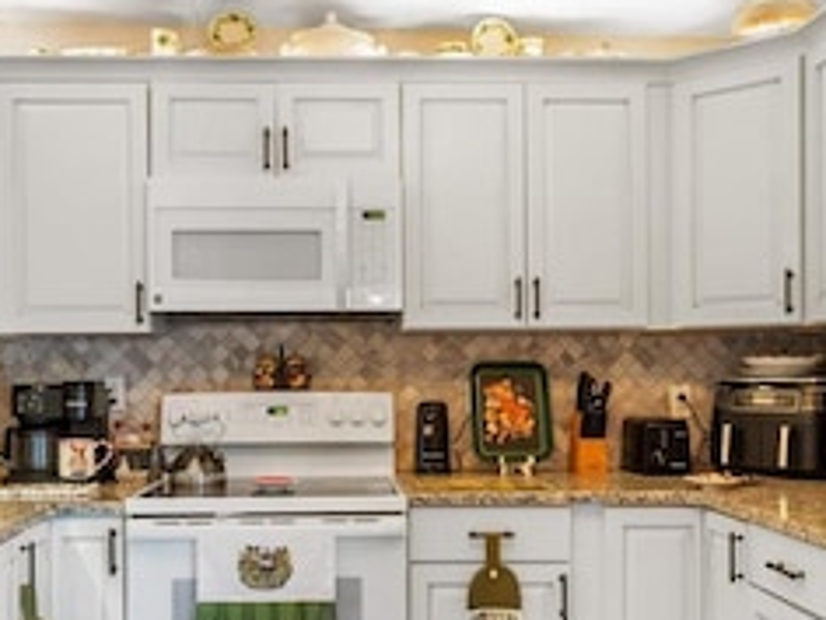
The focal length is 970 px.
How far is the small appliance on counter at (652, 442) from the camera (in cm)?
335.7
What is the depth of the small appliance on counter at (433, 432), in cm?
341.8
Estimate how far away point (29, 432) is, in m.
3.326
